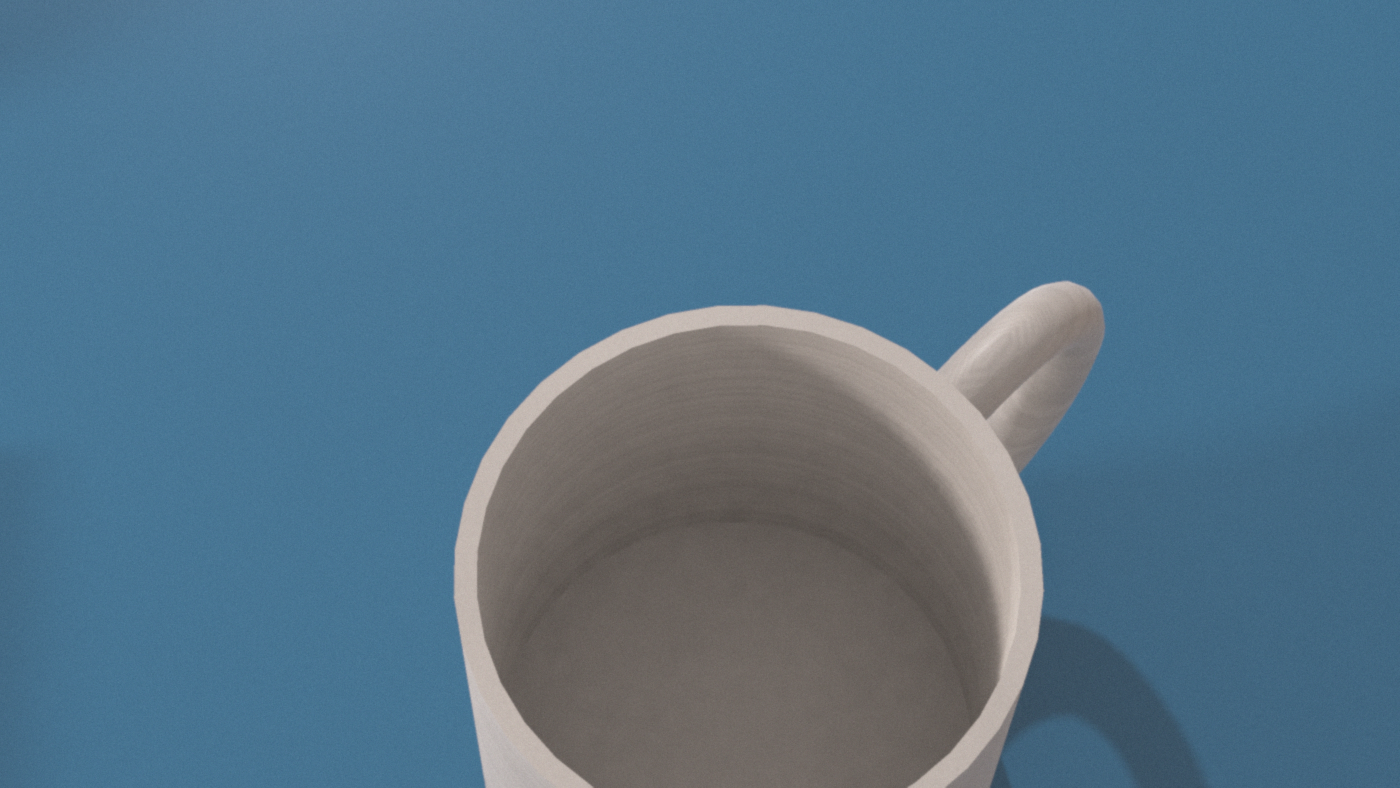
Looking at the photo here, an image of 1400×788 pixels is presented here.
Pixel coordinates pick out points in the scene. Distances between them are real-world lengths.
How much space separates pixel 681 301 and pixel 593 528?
5.4 centimetres

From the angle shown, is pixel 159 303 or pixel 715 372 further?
pixel 159 303

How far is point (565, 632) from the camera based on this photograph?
0.495 metres

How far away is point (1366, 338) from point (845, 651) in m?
0.104

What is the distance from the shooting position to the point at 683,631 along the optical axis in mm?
495

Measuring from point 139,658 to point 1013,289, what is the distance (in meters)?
0.155

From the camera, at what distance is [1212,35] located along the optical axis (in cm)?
54.5

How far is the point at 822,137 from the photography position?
53.6 centimetres

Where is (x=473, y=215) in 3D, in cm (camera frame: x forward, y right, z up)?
(52.9, -3.8, 3.0)

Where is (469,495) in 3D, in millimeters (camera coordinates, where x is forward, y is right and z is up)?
(425, -31, -14)

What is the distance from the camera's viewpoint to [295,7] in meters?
0.545

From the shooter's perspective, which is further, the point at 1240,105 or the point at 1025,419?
the point at 1240,105

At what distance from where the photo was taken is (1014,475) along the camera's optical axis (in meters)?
0.427

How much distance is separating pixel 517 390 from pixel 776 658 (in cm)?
6.3

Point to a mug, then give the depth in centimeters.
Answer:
[765,553], 50.1 centimeters

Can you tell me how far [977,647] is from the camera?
1.543ft

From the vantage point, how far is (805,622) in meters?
0.496
